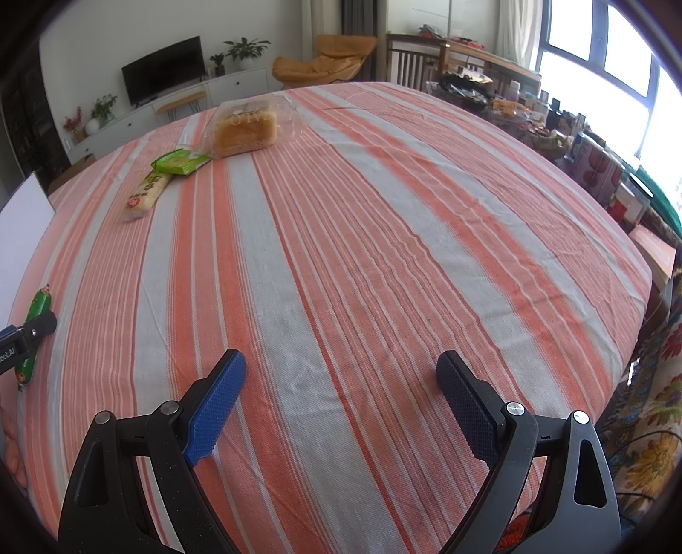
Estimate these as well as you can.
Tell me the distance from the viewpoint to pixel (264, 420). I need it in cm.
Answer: 10.1
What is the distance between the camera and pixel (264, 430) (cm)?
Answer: 9.8
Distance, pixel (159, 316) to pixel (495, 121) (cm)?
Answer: 72.1
